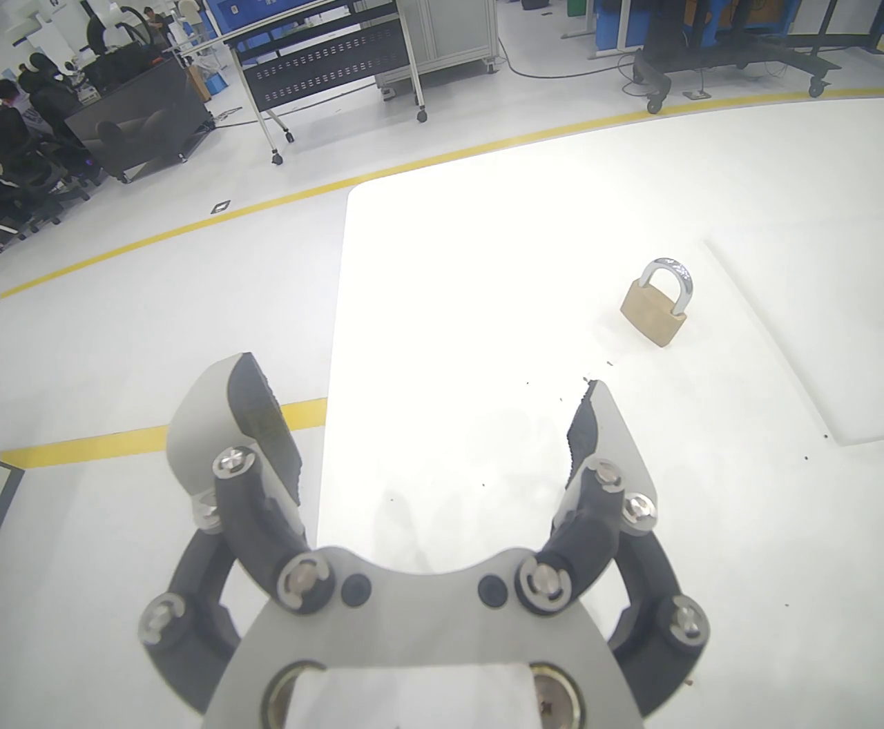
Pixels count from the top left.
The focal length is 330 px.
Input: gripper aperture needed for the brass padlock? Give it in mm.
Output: 42 mm
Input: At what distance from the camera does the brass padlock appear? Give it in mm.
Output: 239 mm
